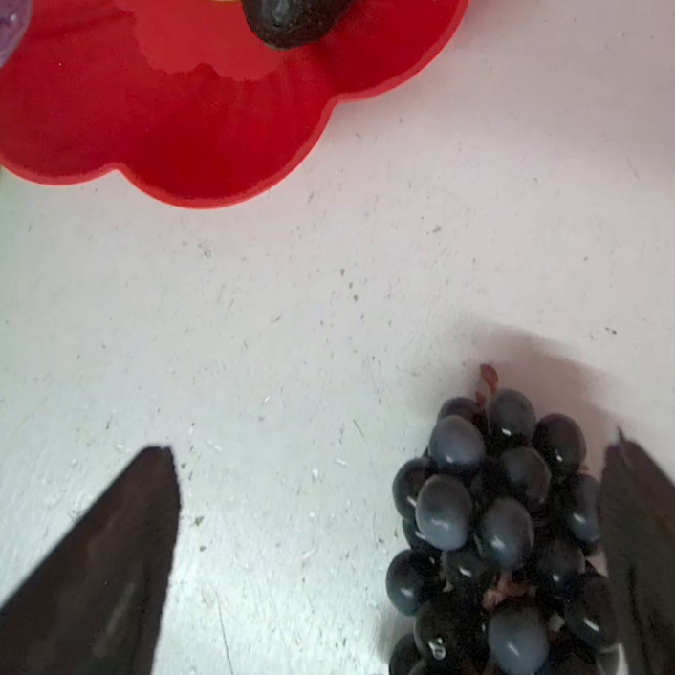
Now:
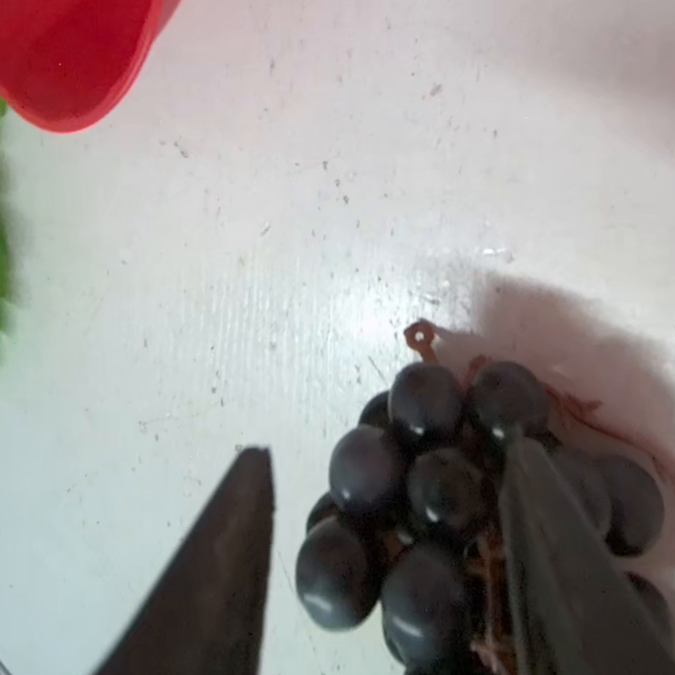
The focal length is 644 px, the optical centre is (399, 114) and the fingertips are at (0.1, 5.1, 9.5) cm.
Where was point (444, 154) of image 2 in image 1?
[436, 271]
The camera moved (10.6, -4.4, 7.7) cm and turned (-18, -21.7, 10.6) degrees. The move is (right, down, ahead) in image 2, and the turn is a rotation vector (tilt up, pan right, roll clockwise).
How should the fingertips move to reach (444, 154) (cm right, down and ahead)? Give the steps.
Match in image 1: (436, 271)
Lens distortion: small
With the camera's turn undone = (436, 271) rotated by (18, 21.7, -10.6) degrees = (708, 35)
Parallax in x = 708 - 444 = 264 px
Pixels from centre = 708 - 399 = 309 px
Depth = (focal length * move right - pixels from centre * move ahead) / parallax = (644 * 10.6 - 309 * 7.7) / 264 = (6826.4 - 2379.3) / 264 = 4447.1 / 264 = 16.8 cm
Right of the camera = (x - centre x) * depth / focal length = (444 - 399) * 16.8 / 644 = 1.2 cm
Down from the camera = (y - centre y) * depth / focal length = (154 - 114) * 16.8 / 644 = 1.0 cm
From the fingertips = (right, down, depth) - fingertips = (1.2, 1.0, 16.8) - (0.1, 5.1, 9.5) = (1.1, -4.1, 7.3) cm
Would closing now pinch that exact spot? no
